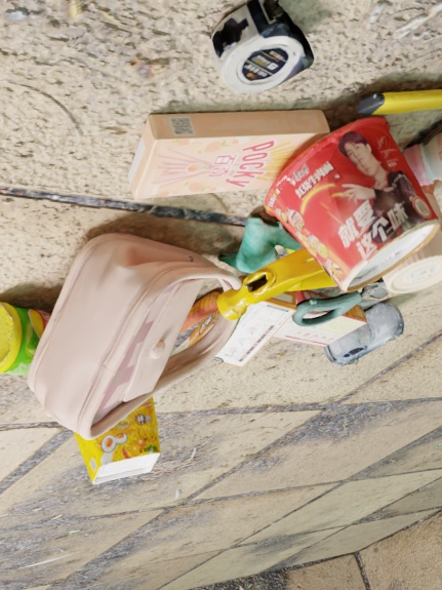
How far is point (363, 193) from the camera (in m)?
0.79
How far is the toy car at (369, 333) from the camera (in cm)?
128.6
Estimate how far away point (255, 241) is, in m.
0.94
